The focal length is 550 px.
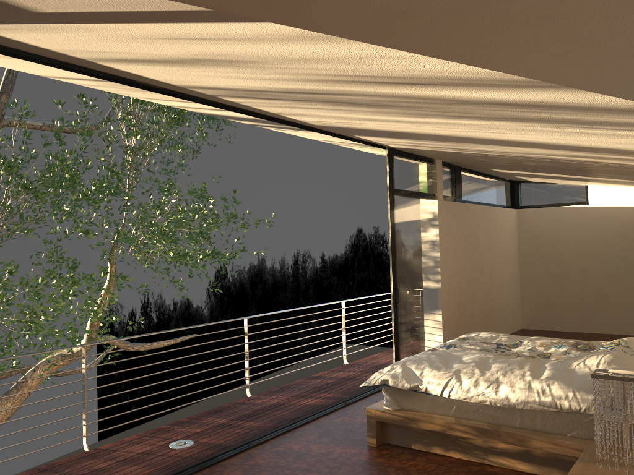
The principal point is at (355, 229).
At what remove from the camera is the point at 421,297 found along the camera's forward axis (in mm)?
6257

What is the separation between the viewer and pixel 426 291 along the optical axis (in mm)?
6366

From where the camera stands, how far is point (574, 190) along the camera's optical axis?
340 inches

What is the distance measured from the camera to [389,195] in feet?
18.9

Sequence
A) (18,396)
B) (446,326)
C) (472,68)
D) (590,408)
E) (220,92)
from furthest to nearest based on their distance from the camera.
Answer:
(18,396) → (446,326) → (220,92) → (590,408) → (472,68)

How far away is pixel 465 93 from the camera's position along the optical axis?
2.76 meters

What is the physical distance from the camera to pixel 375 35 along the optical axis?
1.99 meters

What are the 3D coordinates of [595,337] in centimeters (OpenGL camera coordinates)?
(352, -159, -803)

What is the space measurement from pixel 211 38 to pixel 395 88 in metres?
0.99

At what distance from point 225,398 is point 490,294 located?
27.8 meters

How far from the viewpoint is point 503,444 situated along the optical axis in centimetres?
347

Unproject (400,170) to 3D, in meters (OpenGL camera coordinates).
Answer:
(0.50, 0.65, -5.99)

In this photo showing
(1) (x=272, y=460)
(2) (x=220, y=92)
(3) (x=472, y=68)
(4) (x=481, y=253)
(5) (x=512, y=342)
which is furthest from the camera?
(4) (x=481, y=253)

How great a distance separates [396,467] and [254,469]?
93 cm

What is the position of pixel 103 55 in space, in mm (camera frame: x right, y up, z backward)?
(-1255, 864, -2724)

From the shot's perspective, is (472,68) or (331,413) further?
(331,413)

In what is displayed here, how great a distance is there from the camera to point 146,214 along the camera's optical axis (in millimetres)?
7081

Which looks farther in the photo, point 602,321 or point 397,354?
point 602,321

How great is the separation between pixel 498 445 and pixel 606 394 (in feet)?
4.33

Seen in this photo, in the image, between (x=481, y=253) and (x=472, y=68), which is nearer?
(x=472, y=68)

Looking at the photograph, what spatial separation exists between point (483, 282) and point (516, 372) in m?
4.23

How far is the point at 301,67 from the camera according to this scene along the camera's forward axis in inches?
100

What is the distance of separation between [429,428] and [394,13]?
2.80 m
